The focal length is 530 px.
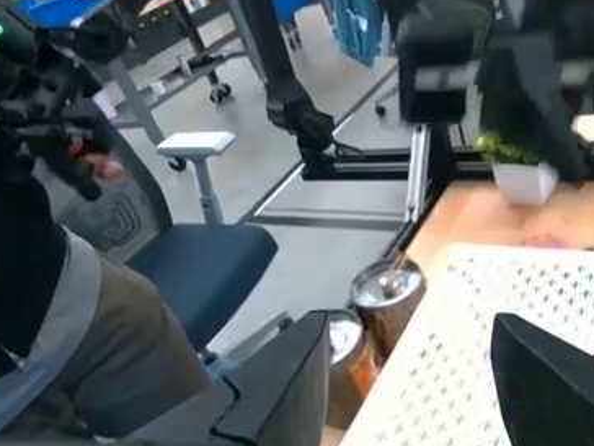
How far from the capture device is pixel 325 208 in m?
2.62

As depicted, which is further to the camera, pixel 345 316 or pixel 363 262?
pixel 363 262

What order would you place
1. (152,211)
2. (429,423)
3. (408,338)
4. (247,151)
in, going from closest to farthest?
(429,423) < (408,338) < (152,211) < (247,151)

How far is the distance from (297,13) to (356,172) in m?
4.72

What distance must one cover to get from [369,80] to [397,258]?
343.3 centimetres

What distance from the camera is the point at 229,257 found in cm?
145.8

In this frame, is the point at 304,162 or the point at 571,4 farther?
the point at 304,162

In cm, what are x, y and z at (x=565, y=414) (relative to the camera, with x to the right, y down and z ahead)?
(3.8, 2.7, 7.0)

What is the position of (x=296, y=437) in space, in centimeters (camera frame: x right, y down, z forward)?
(0.0, 3.1, 7.6)

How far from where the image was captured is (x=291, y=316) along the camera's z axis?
2010 mm

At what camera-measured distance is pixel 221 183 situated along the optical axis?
130.99 inches

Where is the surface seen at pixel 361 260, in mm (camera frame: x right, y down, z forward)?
(267, 153, 2147)

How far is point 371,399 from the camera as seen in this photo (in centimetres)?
32.2

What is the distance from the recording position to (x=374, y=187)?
2.62m

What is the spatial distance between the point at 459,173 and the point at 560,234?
0.699 ft

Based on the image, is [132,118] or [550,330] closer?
[550,330]

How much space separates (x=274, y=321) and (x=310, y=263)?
13.64 inches

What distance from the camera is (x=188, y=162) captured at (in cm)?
165.3

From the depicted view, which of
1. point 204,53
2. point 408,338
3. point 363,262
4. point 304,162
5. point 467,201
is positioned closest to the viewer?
point 408,338

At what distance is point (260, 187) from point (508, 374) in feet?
9.90

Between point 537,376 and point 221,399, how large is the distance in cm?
4.9

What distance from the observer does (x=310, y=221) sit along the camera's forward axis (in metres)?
2.57

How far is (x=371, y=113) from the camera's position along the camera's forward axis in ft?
10.79
